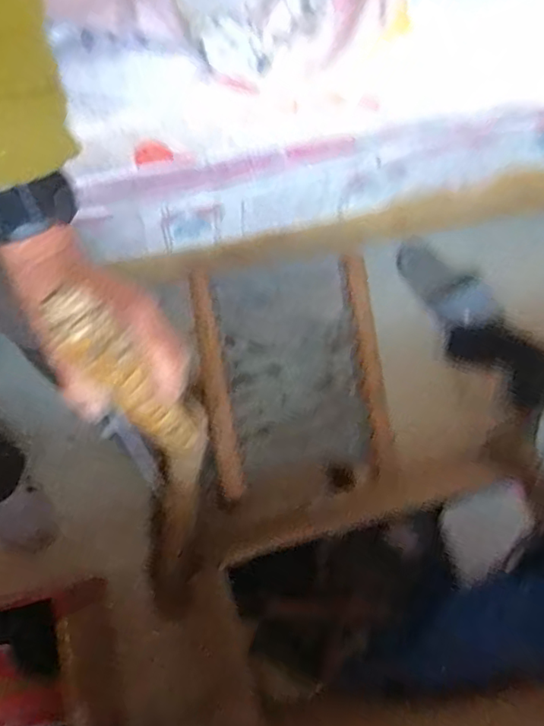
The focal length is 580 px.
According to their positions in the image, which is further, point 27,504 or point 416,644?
point 27,504

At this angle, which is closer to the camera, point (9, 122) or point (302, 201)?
point (9, 122)

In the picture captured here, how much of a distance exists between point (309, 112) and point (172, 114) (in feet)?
0.482

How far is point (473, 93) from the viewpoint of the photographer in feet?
2.336

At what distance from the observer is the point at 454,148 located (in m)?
0.784

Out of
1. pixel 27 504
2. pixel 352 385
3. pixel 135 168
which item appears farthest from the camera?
pixel 27 504

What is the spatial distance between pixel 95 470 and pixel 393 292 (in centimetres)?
67.8

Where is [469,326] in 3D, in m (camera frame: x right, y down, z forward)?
(0.377, -0.068, 1.144)

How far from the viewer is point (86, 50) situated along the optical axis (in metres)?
0.595

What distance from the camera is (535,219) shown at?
129.7 cm

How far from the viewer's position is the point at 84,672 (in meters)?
0.979

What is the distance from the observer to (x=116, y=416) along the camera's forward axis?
0.427 metres

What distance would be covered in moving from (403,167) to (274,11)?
0.274 m

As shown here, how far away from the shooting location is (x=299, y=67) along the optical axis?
616mm

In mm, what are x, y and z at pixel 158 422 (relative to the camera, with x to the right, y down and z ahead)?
(-94, 49, 475)

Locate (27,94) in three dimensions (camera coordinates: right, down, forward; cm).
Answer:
(-13.1, -14.3, 31.1)

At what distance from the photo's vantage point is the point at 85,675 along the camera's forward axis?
0.976m

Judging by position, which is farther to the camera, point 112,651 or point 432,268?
point 432,268

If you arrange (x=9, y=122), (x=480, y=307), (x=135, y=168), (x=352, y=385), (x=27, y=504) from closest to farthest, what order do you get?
(x=9, y=122), (x=135, y=168), (x=352, y=385), (x=27, y=504), (x=480, y=307)

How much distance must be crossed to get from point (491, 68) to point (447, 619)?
0.694m

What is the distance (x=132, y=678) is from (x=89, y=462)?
38.3cm

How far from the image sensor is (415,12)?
2.146 feet

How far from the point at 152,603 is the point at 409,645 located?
0.414 metres
